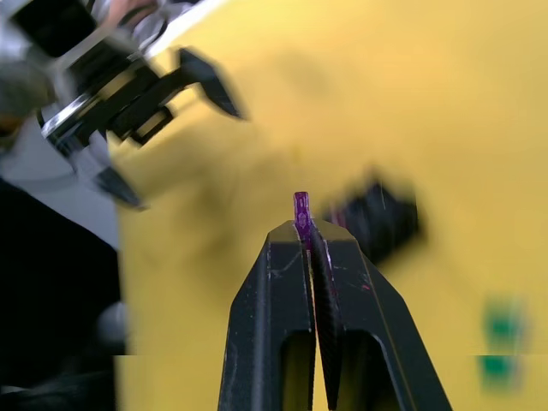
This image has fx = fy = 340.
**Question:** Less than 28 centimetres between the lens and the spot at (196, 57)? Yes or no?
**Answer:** Yes.

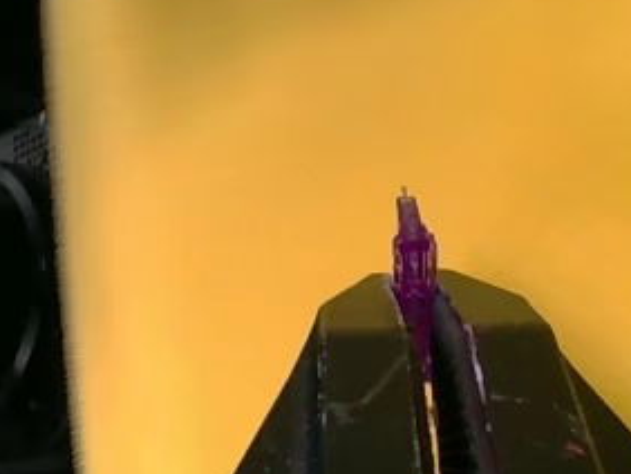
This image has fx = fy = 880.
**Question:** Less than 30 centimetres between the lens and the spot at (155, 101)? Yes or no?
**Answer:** Yes.

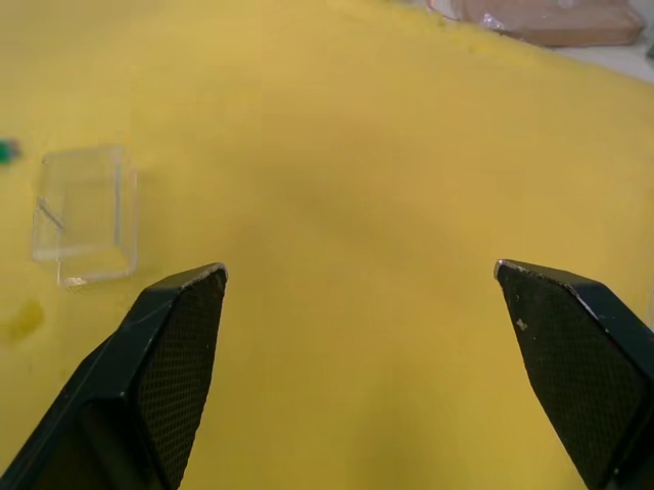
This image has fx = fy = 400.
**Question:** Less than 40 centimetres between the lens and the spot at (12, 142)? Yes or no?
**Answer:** Yes.

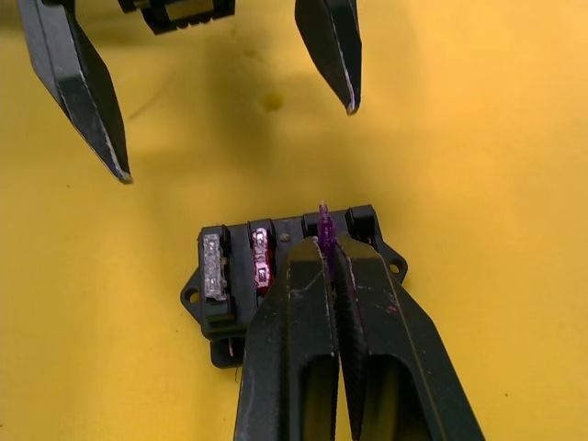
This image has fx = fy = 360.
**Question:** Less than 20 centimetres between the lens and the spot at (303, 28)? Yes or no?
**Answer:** Yes.

